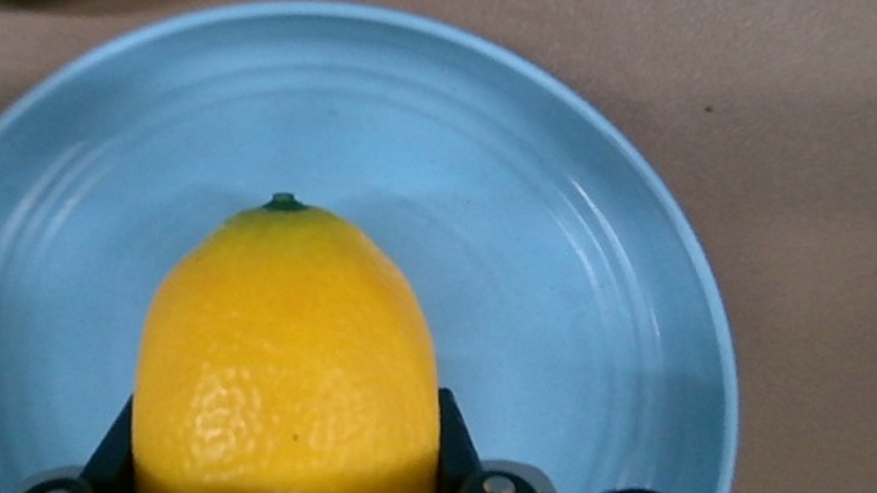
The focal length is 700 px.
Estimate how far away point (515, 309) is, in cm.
16.6
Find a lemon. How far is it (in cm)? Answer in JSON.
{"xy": [287, 397], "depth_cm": 11.3}
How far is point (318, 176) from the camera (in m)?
0.167
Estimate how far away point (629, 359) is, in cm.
16.3
